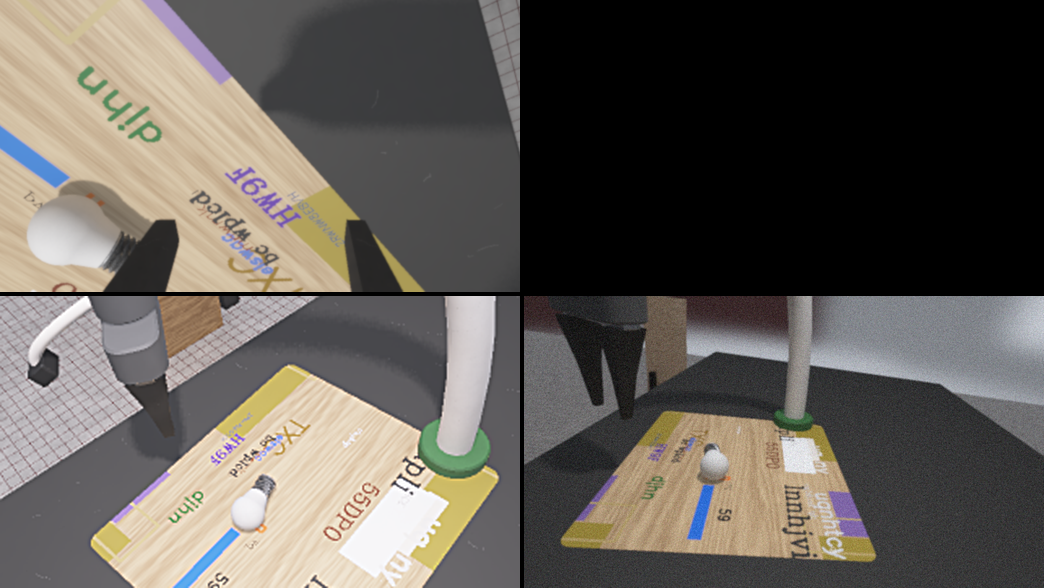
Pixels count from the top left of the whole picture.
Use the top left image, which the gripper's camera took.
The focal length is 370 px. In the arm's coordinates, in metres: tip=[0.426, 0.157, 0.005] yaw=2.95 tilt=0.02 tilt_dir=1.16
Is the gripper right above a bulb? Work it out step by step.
Bulb: pixel (77, 234)
Spot straight below the gripper: (271, 111)
Gap right in the image: about -0.114 m
Gap up in the image: about -0.065 m
Image right, in the arm's axes = (cos(yaw), sin(yaw)) = (cos(2.95), sin(2.95)) = (-0.982, 0.190)
Image up, in the arm's axes = (-sin(yaw), cos(yaw)) = (-0.190, -0.982)
Move = gap right * image right + gap up * image up = -0.114 * (-0.982, 0.190) + (-0.065) * (-0.190, -0.982) = (0.124, 0.042) m
Goal = tip + move = (0.426, 0.157) + (0.124, 0.042) = (0.550, 0.199) m
Length of the move = sqrt(0.124^2 + 0.042^2) = 0.131 m
Lined up (within 0.02 m)? 0.131 >= 0.02, so no
